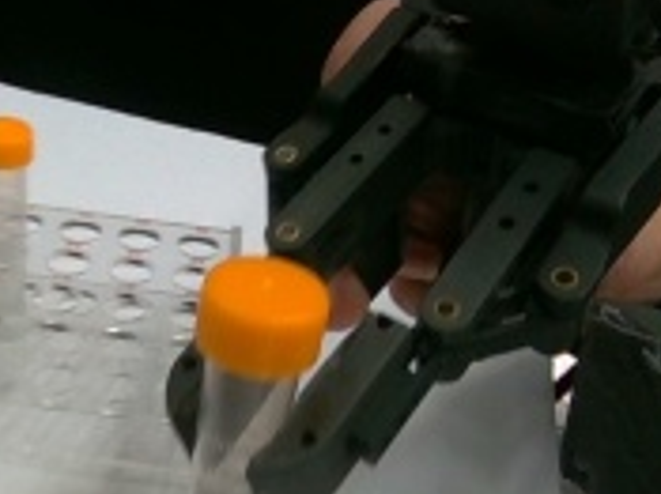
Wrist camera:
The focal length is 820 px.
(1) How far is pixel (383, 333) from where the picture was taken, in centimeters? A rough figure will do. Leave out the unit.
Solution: 15
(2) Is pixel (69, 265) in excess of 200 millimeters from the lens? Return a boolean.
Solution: True
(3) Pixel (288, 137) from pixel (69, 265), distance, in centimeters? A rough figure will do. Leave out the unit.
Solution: 15
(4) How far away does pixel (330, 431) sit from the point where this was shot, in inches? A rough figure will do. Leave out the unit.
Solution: 6
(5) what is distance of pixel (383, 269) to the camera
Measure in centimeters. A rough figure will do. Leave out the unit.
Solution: 22
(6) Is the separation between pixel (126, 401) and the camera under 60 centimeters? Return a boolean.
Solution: True
